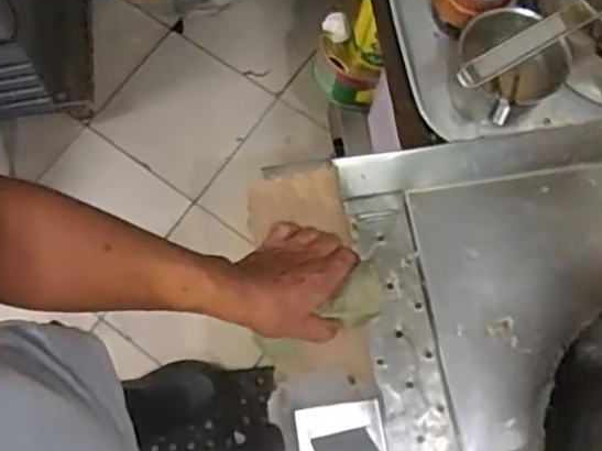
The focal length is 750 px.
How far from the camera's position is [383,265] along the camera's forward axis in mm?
810

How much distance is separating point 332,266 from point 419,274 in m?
0.141

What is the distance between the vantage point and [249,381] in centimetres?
146.0

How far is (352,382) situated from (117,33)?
3.706ft

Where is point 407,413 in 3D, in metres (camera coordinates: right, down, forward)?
(0.104, 0.184, 0.772)

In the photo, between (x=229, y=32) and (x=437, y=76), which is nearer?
(x=437, y=76)

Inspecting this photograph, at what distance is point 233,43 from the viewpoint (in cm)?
164.4

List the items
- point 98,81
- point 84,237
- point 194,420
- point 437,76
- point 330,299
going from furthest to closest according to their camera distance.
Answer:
point 98,81 > point 194,420 > point 437,76 > point 330,299 > point 84,237

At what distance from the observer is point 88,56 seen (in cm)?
144.0

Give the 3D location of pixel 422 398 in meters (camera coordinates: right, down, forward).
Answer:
(0.119, 0.171, 0.775)

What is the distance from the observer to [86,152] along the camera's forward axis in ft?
5.047

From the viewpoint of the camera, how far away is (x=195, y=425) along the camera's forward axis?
4.627ft

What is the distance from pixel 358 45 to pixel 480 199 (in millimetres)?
427

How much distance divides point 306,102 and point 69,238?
117.0 centimetres

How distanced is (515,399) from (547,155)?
0.263 m

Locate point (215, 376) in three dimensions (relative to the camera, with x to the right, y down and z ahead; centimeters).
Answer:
(-16.6, 28.6, 144.6)

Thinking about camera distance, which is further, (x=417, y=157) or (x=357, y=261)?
(x=417, y=157)

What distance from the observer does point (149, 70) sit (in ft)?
5.298

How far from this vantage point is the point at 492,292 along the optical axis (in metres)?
0.820

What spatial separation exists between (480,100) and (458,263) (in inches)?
8.14

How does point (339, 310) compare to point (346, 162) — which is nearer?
point (339, 310)

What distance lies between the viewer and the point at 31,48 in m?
1.390

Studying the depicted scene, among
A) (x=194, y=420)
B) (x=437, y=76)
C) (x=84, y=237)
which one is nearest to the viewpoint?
(x=84, y=237)
